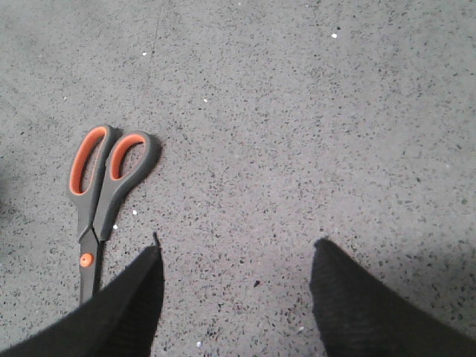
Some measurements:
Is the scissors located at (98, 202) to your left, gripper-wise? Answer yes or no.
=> Yes.
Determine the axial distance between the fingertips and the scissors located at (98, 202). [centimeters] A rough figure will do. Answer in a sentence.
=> Moving straight along its axis, the tool tip reaches the level of the scissors located at (98, 202) after 17 cm.
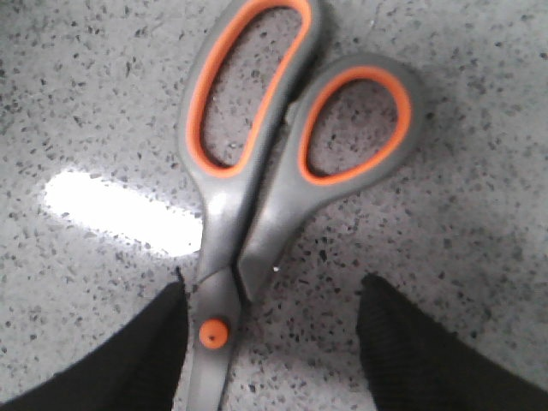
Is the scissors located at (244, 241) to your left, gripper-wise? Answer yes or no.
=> Yes.
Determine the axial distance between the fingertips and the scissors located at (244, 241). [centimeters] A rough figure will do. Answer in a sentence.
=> Moving straight along its axis, the tool tip reaches the level of the scissors located at (244, 241) after 3 cm.
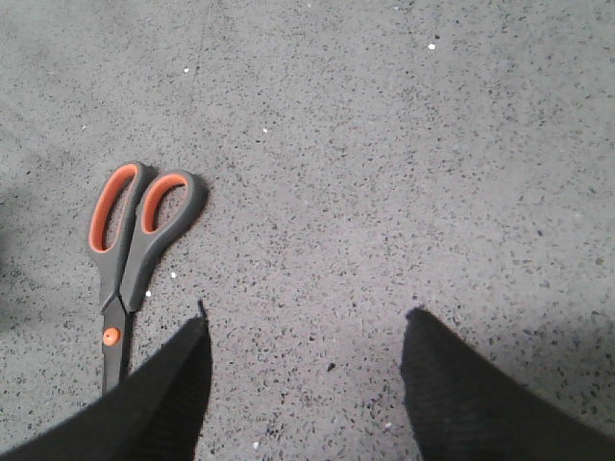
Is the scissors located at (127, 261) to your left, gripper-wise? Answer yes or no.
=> Yes.
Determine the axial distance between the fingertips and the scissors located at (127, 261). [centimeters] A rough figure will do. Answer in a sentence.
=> Moving straight along its axis, the tool tip reaches the level of the scissors located at (127, 261) after 17 cm.
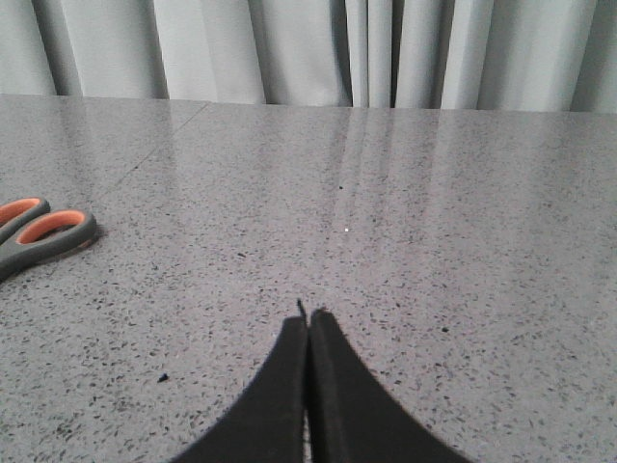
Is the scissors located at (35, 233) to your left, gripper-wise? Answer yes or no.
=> Yes.
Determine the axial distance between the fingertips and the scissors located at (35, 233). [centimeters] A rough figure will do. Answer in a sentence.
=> Moving straight along its axis, the tool tip reaches the level of the scissors located at (35, 233) after 18 cm.
